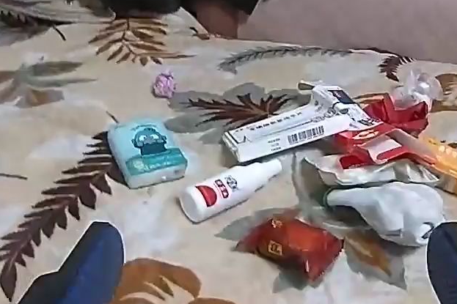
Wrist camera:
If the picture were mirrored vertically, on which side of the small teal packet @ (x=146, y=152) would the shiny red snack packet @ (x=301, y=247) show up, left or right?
right

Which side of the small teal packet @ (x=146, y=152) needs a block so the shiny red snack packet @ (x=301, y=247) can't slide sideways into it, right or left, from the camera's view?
right

